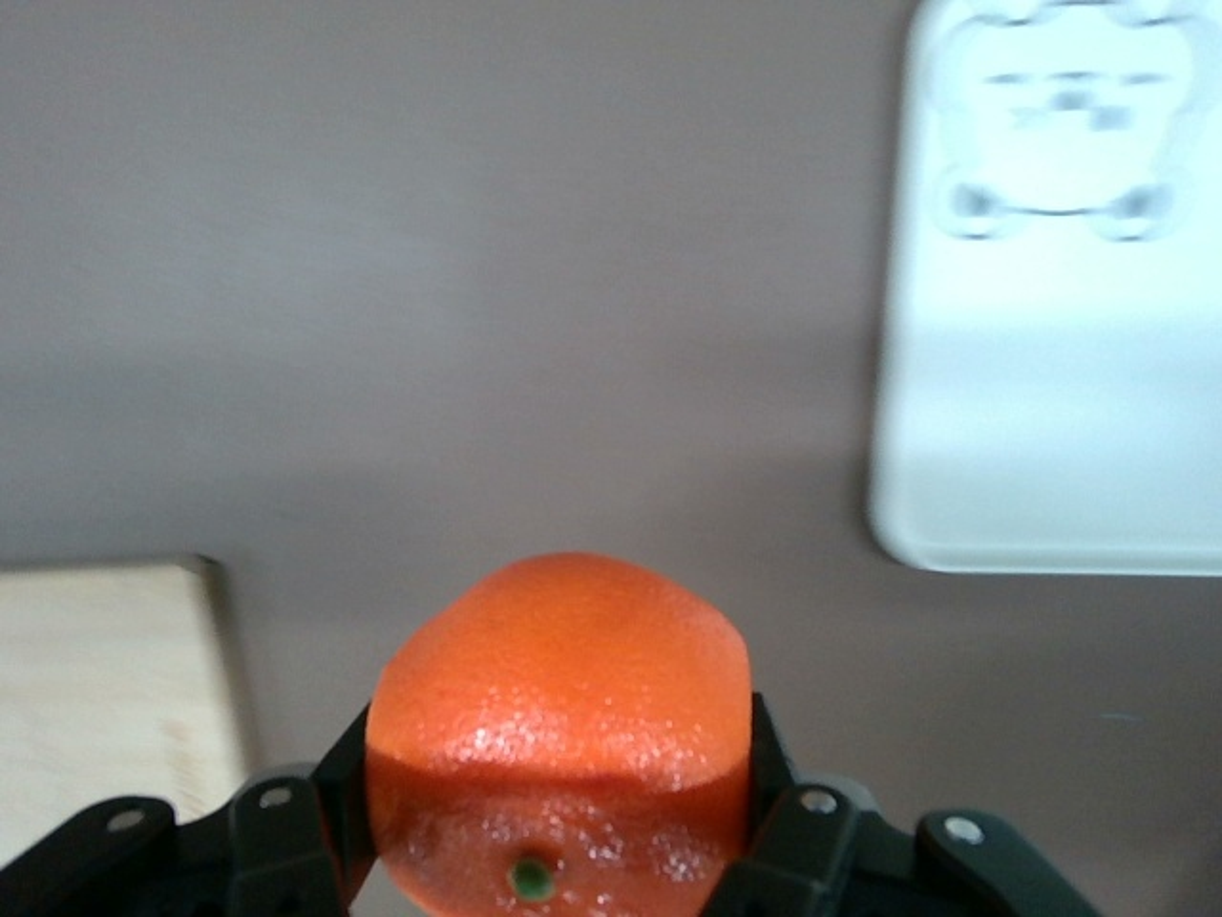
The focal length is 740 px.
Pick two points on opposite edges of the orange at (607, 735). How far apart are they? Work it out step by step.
True span ≈ 6.5 cm
Endpoints: (367, 735), (749, 735)
Apparent span = 749 - 367 = 382 px
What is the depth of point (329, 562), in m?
0.375
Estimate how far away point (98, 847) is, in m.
0.099
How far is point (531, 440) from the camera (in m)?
0.359
